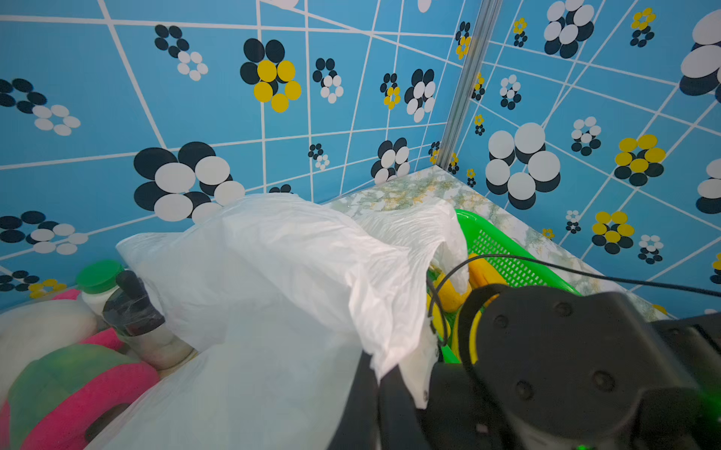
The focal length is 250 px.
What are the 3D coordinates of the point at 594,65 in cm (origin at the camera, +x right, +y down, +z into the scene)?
(47.2, -28.9, 54.7)

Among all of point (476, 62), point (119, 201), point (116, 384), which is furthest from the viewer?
point (476, 62)

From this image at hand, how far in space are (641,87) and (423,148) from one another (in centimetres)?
49.5

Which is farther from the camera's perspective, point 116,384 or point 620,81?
point 620,81

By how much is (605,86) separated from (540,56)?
15.7 cm

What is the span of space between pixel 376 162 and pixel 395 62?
9.39 inches

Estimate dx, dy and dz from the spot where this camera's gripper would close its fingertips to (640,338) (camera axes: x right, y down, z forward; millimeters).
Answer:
(100, -4, 1)

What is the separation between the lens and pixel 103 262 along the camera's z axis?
0.319m

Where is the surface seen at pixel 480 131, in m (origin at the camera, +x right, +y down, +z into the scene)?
(0.321, -0.224, 0.784)

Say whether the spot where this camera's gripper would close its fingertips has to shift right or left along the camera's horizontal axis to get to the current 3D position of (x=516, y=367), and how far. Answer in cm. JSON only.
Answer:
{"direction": "right", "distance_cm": 5.9}

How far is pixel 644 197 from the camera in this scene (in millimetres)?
540

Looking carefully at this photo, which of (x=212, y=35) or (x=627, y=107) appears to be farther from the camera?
(x=627, y=107)

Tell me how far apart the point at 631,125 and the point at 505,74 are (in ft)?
0.993

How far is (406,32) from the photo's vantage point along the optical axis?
0.566 metres

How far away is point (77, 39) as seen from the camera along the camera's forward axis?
300 mm

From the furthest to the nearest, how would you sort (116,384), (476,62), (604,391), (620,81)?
(476,62) > (620,81) > (116,384) > (604,391)

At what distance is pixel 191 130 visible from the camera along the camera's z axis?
41.5cm

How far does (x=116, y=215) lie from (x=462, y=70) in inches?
33.34

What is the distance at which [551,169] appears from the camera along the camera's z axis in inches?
26.10

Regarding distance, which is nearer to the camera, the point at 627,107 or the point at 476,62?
the point at 627,107

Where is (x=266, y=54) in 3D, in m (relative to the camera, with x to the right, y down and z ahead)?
(-0.186, -0.244, 0.426)

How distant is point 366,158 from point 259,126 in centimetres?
29.2

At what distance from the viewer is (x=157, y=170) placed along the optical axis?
41.4 cm

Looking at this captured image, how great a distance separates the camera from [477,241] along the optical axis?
0.519 meters

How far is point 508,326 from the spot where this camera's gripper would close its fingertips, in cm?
6.6

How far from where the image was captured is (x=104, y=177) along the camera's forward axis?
379 millimetres

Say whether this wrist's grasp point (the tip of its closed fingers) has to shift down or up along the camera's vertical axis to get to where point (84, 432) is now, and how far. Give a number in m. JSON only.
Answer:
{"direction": "down", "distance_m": 0.171}
